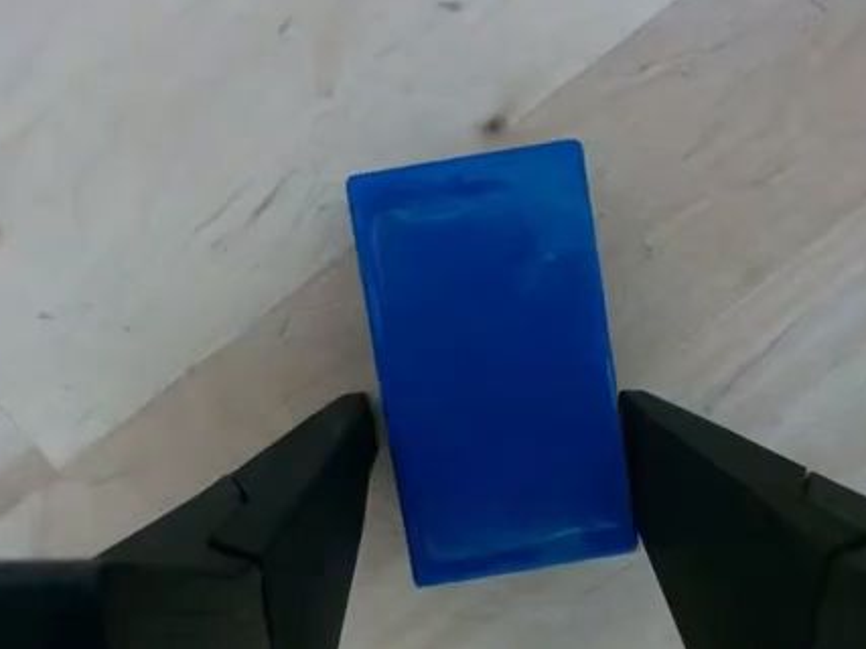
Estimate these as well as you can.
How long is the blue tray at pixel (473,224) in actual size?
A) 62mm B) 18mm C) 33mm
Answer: A)
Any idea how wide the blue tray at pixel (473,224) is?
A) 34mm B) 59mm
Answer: A)
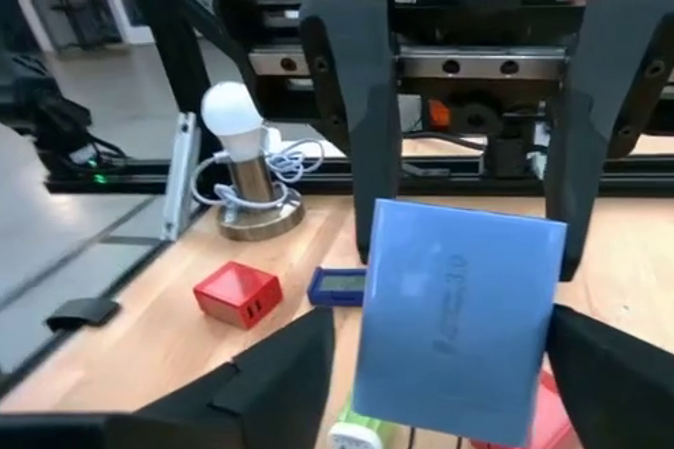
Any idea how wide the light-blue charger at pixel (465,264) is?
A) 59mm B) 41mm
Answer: B)
